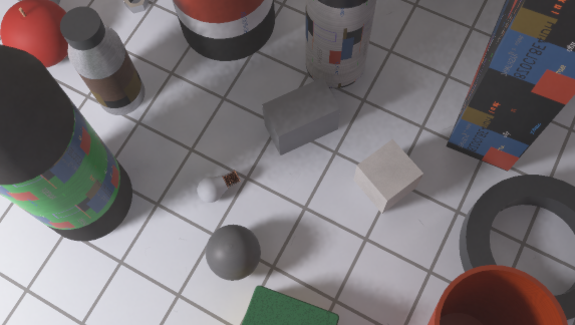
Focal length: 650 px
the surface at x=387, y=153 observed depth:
51.5 centimetres.
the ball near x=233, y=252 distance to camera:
48.5 centimetres.
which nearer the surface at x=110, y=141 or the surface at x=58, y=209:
The surface at x=58, y=209.
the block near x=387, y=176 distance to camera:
50.8 centimetres.
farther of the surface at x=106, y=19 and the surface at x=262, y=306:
The surface at x=106, y=19.
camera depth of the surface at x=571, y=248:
52.3 centimetres.
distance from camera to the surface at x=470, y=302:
47.5 centimetres.
